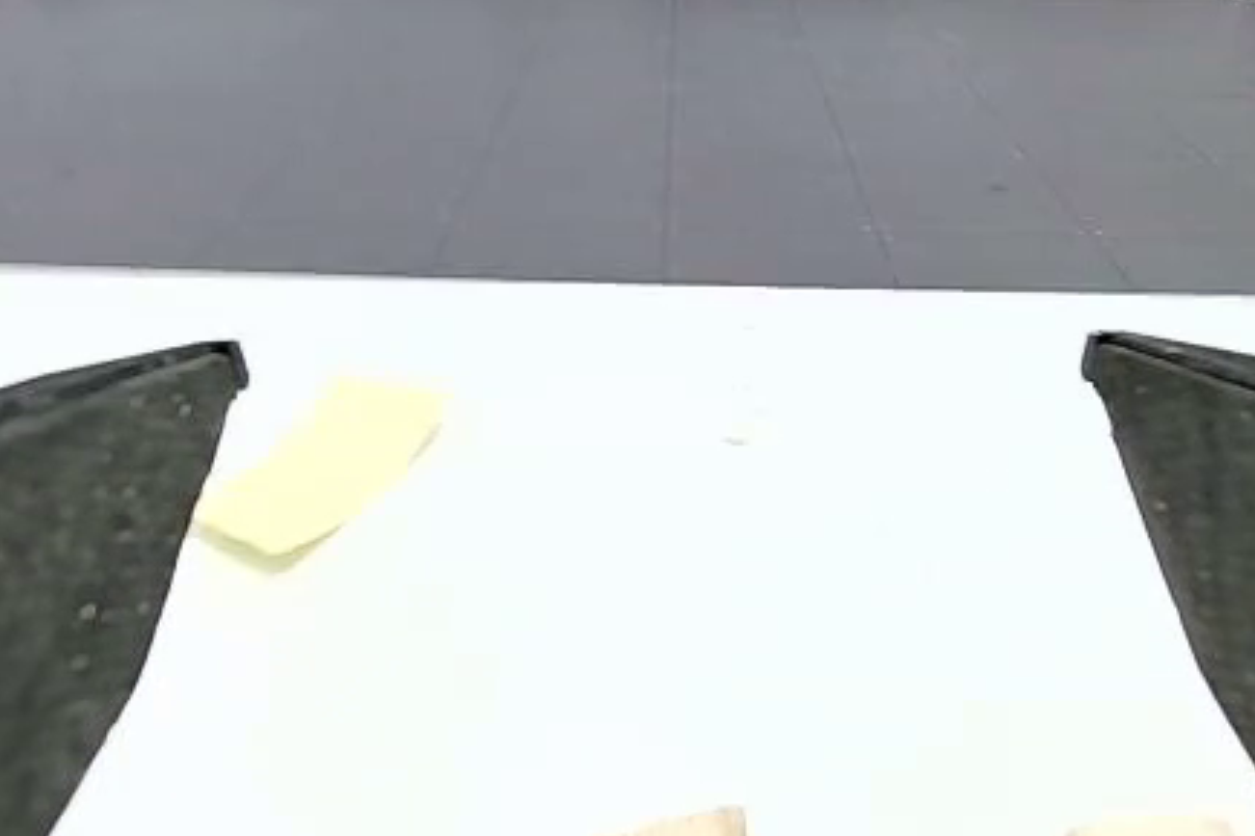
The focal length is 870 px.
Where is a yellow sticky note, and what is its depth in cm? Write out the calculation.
Location: (368, 429)
Endpoints: (239, 543), (415, 388)
Size in the image = √((415 − 239)² + (543 − 388)²) = 235 px
Physical size ≈ 8.6 cm
Distance from the camera = focal length × physical size / size in the image = 870 × 8.6 / 235 = 31.8 cm
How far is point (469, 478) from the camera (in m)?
0.312
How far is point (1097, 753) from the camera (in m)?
0.226
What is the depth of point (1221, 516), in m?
0.075
